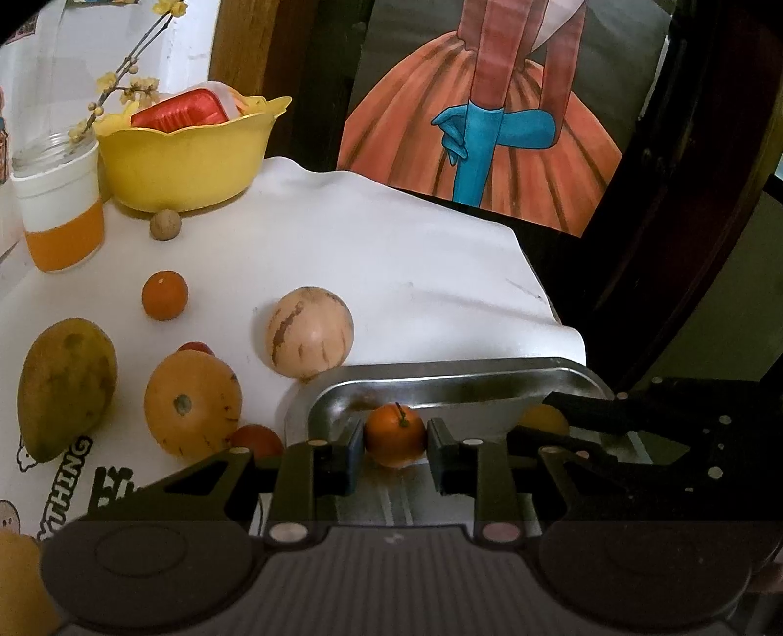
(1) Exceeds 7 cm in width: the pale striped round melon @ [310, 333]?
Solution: no
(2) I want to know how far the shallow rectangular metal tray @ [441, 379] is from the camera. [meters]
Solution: 0.201
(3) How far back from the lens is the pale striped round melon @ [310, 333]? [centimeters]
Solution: 17.9
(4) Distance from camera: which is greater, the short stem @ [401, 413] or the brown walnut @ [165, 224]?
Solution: brown walnut
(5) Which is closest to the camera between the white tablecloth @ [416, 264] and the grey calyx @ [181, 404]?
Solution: grey calyx
